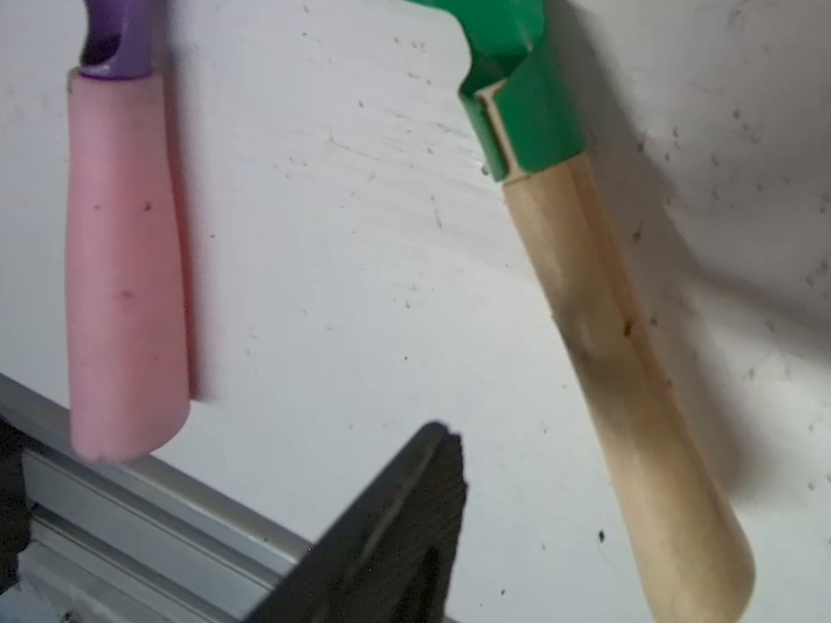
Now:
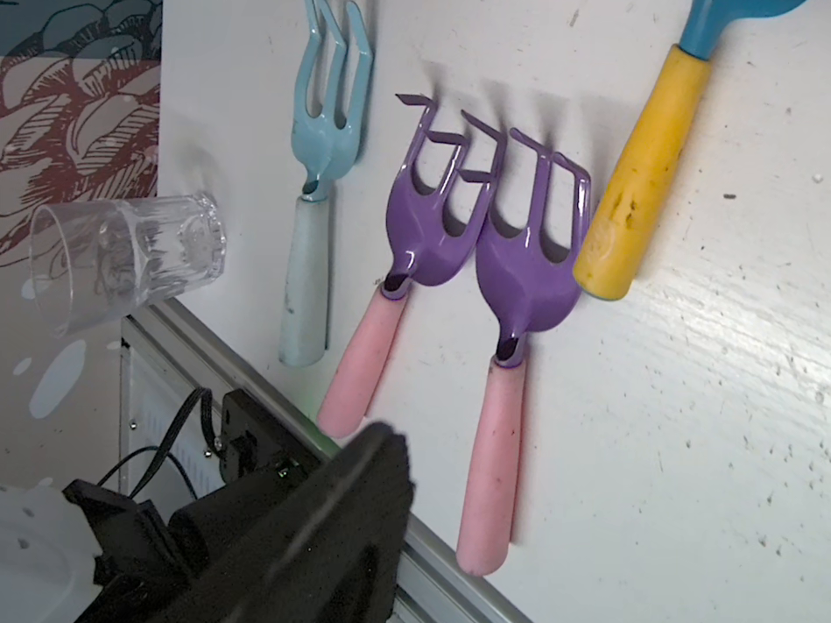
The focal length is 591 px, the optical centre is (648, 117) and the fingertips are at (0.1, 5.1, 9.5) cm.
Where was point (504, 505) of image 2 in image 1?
[156, 338]
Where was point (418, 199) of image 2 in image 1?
out of view
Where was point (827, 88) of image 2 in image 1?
out of view
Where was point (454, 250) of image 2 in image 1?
out of view
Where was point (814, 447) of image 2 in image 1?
[723, 120]
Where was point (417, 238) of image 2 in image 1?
out of view
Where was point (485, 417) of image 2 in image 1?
[79, 181]
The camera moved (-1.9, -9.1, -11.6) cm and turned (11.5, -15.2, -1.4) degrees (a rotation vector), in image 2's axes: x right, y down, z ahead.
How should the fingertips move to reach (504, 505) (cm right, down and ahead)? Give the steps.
In image 1: (156, 338)
Lens distortion: small
With the camera's turn undone = (156, 338) rotated by (-11.5, 15.2, 1.4) degrees = (343, 425)
Parallax in x = 343 − 504 = -161 px
Pixels from centre = 343 − 648 = -305 px
Depth = (focal length × move right − pixels from centre × move ahead) / parallax = (591 × (-1.9) − (-305) × (-11.6)) / (-161) = (-1122.9 − 3538) / (-161) = -4660.9 / (-161) = 28.9 cm
Right of the camera ≈ -7.1 cm
Down from the camera ≈ 17.7 cm
Offset = (right, down, depth) − fingertips = (-7.1, 17.7, 28.9) − (0.1, 5.1, 9.5) = (-7.2, 12.6, 19.4) cm
Between the fingers? no
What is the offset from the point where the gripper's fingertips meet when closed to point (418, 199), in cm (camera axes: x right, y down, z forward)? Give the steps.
In image 1: out of view, so can't triangulate
Depth by eye ≈ 32.0 cm
Right of the camera ≈ -12.5 cm
Down from the camera ≈ 4.2 cm
Offset = (right, down, depth) − fingertips = (-12.5, 4.2, 32.0) − (0.1, 5.1, 9.5) = (-12.6, -0.9, 22.5) cm
Between the fingers? no
